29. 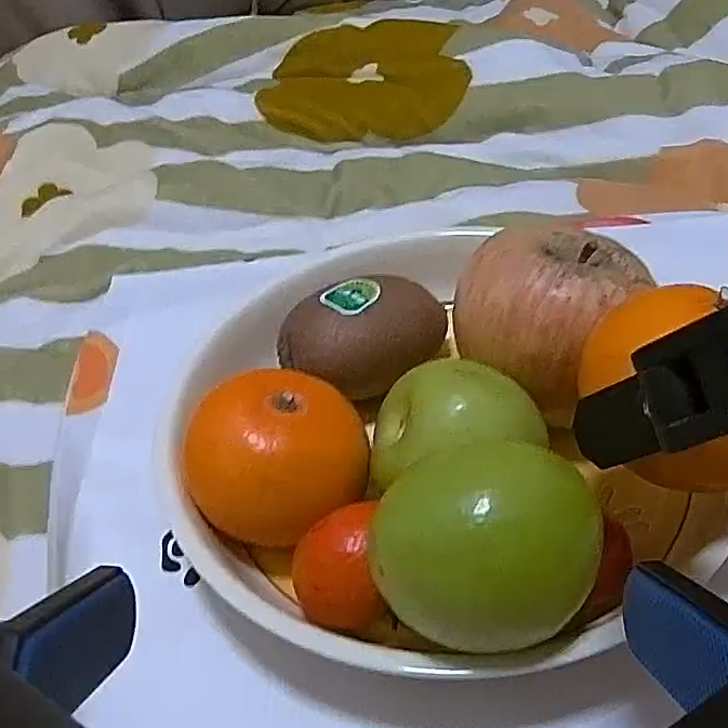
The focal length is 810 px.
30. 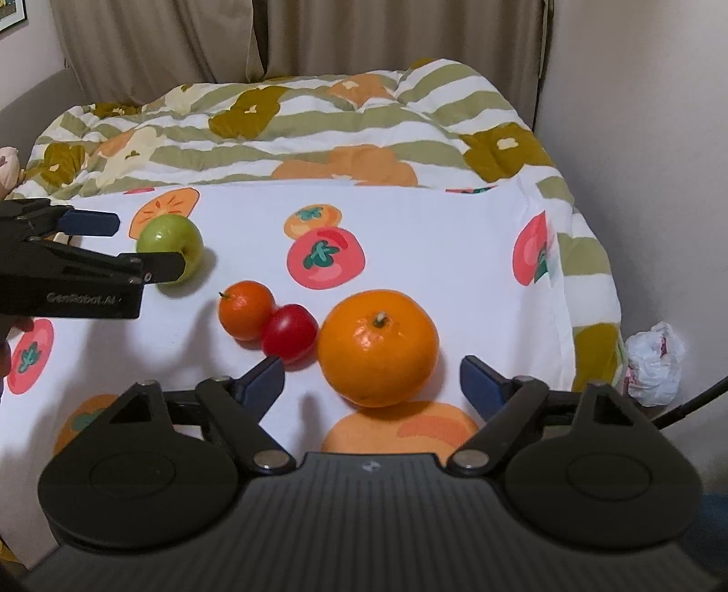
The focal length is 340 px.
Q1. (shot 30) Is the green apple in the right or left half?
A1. left

